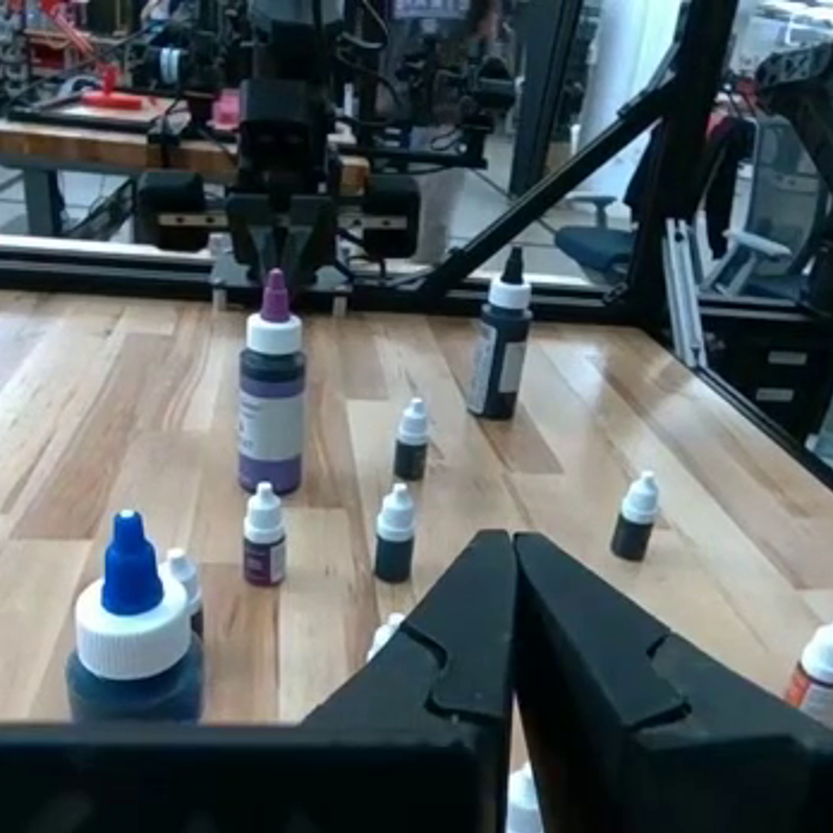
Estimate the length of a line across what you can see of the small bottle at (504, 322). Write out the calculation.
True size ≈ 12.0 cm
Endpoints: (490, 416), (516, 248)
Size in the image = √((516 − 490)² + (416 − 248)²) = 170 px
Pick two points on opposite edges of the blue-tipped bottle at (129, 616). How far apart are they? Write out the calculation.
True size ≈ 2.6 cm
Endpoints: (75, 616), (187, 616)
Size in the image = 187 − 75 = 112 px
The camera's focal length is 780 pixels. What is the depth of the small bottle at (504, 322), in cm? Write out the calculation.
Distance from the camera = focal length × true size / size in the image = 780 × 12.0 / 170 = 55.1 cm
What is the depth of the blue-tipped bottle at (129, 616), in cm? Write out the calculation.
Distance from the camera = focal length × true size / size in the image = 780 × 2.6 / 112 = 18.1 cm
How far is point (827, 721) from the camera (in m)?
0.318
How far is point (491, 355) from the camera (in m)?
0.533
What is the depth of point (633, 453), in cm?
52.9
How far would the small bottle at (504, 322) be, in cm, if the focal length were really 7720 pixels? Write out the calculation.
Distance from the camera = focal length × true size / size in the image = 7720 × 12.0 / 170 = 544.9 cm
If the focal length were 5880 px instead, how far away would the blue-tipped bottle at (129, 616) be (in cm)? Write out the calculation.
Distance from the camera = focal length × true size / size in the image = 5880 × 2.6 / 112 = 136.5 cm
